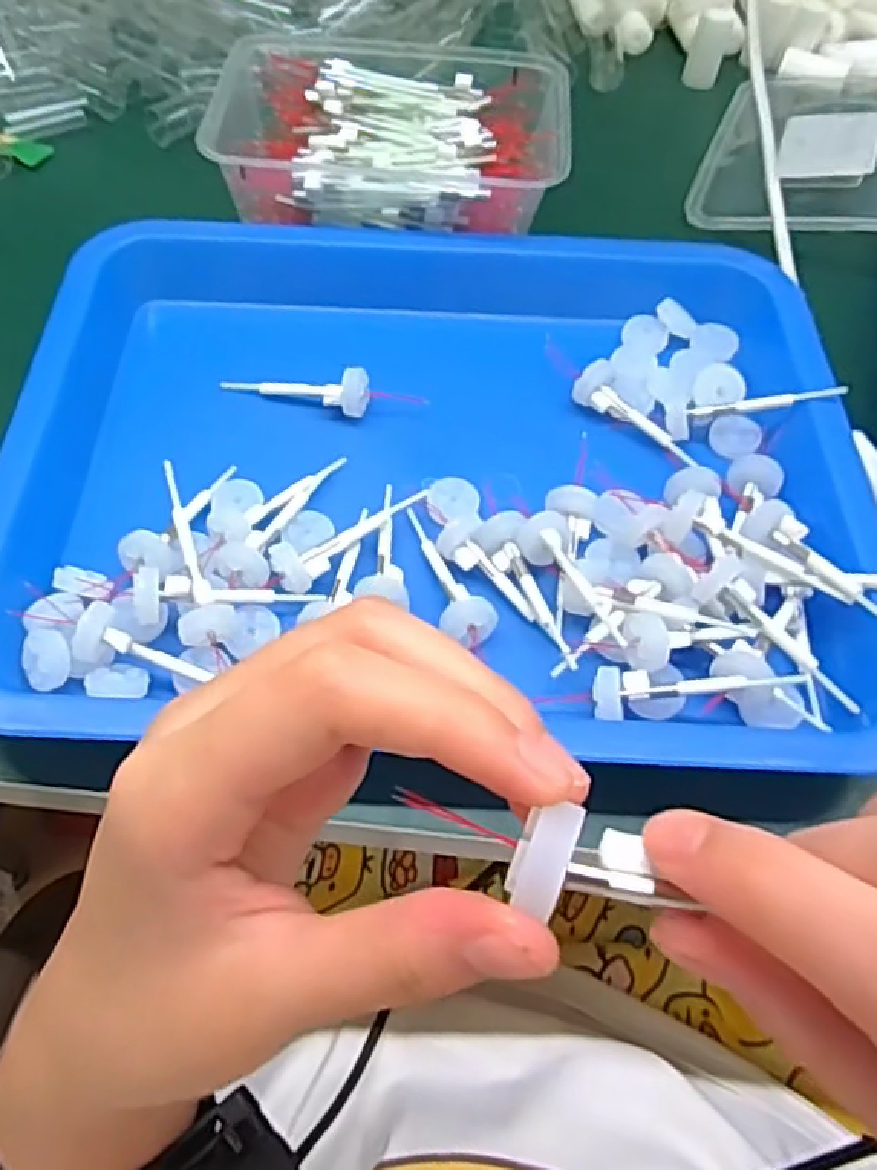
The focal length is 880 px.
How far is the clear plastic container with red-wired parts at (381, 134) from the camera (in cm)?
45.0
